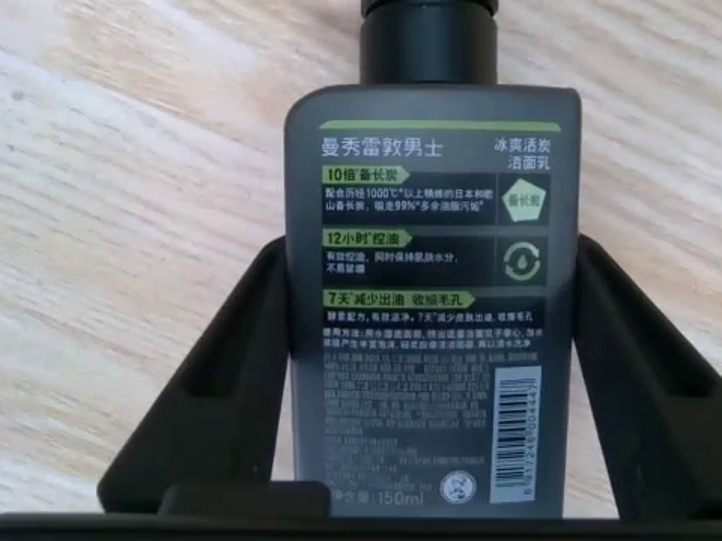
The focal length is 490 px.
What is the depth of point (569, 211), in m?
0.107
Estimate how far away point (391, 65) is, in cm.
10.8
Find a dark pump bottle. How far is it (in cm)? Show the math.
Position in the image: (435, 151)
Edges: (288, 259), (573, 259)
Apparent size = 573 − 288 = 285 px
Actual size ≈ 6.4 cm
Depth = focal length × actual size / apparent size = 490 × 6.4 / 285 = 11.0 cm
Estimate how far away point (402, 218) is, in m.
0.105
